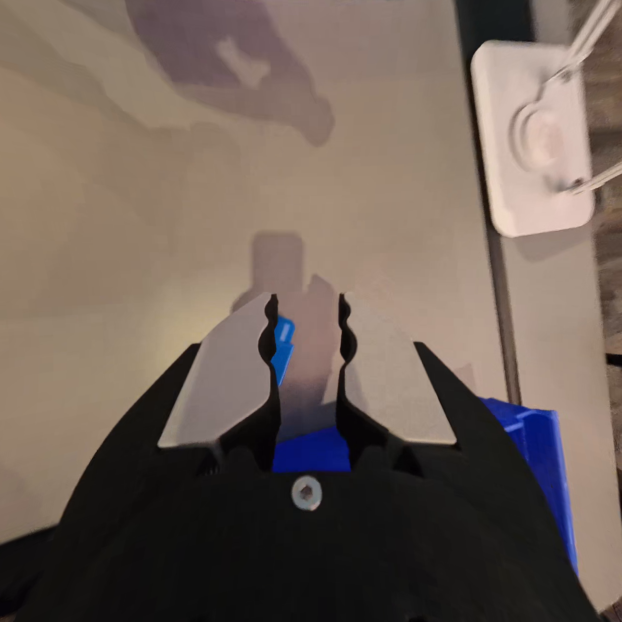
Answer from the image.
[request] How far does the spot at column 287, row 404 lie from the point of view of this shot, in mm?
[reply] 262mm
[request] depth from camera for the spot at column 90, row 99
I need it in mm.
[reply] 215mm
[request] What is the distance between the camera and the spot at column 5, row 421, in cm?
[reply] 20.7cm
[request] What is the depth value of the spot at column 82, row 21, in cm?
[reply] 21.3cm
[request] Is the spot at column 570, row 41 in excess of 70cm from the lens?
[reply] No
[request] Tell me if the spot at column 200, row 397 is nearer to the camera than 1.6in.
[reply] No
